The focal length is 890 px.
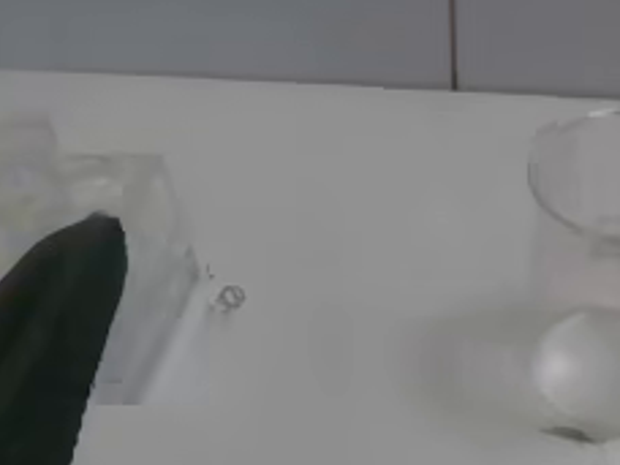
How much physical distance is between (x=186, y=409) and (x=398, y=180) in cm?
17.7

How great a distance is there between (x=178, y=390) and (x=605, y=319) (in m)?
0.186

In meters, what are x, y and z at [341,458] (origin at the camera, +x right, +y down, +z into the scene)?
(0.013, 0.091, 0.349)

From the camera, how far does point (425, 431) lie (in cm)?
35.4

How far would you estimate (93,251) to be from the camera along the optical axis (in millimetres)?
112

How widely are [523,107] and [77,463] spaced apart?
31.7cm

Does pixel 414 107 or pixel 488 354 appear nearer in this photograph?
pixel 488 354

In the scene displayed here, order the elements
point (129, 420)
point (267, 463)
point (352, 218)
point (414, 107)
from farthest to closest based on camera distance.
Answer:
point (414, 107)
point (352, 218)
point (129, 420)
point (267, 463)

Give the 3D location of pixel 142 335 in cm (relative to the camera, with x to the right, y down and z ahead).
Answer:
(-7.4, 4.7, 40.0)

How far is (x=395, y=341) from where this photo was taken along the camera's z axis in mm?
393

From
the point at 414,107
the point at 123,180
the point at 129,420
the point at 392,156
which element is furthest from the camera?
the point at 414,107

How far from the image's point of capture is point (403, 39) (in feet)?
1.731

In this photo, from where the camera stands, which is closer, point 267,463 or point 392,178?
point 267,463

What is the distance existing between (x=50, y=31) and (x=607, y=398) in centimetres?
42.8

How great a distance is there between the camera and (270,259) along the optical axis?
44.5cm

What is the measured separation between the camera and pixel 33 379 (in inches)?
3.66

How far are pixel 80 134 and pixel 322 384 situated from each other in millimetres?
257

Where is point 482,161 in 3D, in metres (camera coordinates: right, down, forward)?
(0.096, -0.038, 0.484)

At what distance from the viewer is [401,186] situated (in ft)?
1.563

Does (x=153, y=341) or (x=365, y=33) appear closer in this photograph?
(x=153, y=341)

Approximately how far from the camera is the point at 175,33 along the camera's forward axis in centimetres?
56.9

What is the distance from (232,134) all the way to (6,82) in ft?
0.590

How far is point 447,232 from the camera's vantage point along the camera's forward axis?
0.443m
